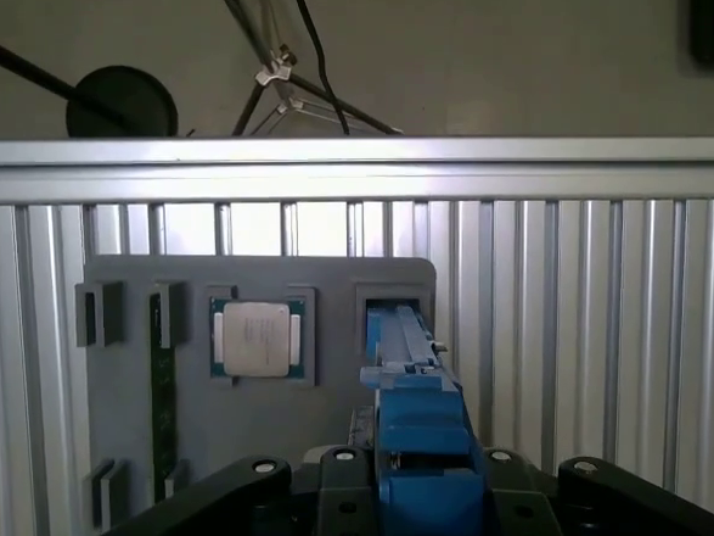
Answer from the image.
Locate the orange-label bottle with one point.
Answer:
I can't tell, because I don't see any orange-label bottle.
From the camera, how far is the square chip, in mm?
Answer:
271 mm or so.
How far away from the viewer does the green memory stick near x=163, y=385 sit, in mm?
Answer:
Around 275 mm.
